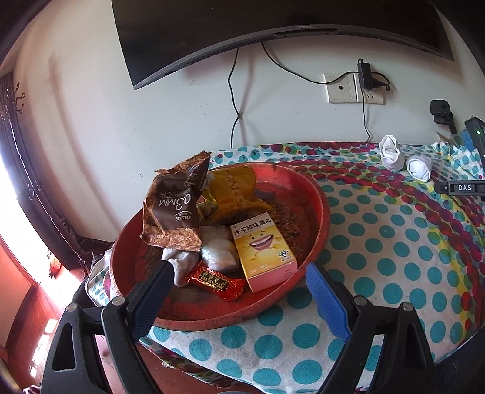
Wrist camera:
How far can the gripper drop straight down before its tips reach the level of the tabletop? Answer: 7.4 cm
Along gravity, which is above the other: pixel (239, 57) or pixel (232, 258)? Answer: pixel (239, 57)
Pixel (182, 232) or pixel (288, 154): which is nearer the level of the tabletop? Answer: pixel (288, 154)
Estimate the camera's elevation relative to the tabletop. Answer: 17.6 cm
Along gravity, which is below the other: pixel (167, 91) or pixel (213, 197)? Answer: pixel (213, 197)
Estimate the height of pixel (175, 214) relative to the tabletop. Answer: 7.1 cm
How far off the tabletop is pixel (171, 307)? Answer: 0.0 cm
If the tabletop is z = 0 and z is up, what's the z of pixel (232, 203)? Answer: 5.0 cm
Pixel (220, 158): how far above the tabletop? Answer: 1.6 cm
